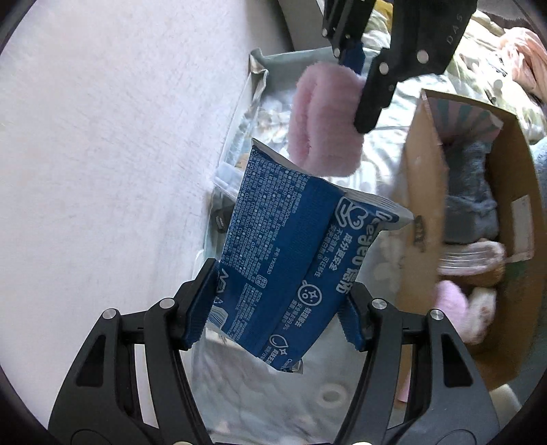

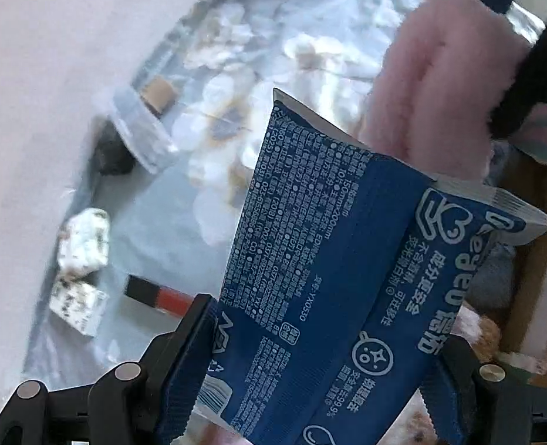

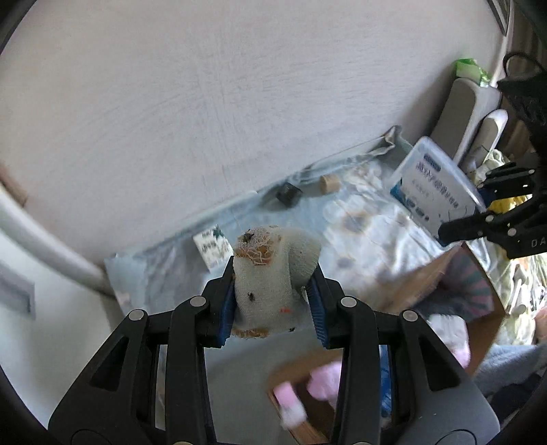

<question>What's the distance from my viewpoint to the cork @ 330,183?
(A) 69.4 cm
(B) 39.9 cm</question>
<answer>B</answer>
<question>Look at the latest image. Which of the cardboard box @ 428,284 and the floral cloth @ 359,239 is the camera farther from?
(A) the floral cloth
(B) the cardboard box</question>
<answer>A</answer>
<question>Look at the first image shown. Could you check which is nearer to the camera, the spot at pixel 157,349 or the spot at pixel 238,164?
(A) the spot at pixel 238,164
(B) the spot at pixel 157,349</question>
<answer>B</answer>
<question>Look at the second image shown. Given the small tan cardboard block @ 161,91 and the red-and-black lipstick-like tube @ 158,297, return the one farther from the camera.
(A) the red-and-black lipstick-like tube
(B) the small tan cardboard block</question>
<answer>B</answer>
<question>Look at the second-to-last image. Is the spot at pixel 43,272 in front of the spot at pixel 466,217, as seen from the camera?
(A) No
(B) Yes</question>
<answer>A</answer>
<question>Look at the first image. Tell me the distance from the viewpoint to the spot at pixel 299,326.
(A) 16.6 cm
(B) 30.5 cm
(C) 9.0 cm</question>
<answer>C</answer>
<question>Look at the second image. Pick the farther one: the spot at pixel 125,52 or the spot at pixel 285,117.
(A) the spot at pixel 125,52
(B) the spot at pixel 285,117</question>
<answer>A</answer>
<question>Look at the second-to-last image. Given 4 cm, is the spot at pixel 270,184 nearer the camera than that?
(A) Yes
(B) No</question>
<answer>B</answer>
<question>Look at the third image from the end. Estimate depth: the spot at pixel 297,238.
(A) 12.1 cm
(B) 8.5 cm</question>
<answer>B</answer>
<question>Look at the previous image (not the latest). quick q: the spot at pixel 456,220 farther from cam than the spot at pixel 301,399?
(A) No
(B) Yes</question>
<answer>A</answer>
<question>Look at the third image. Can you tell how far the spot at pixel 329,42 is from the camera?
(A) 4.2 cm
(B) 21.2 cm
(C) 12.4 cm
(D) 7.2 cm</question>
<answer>B</answer>
